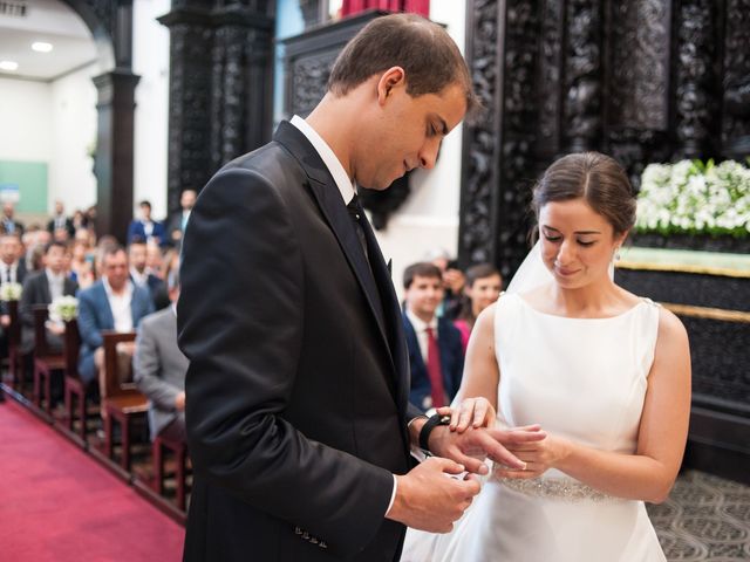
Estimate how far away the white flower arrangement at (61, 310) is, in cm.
718.0
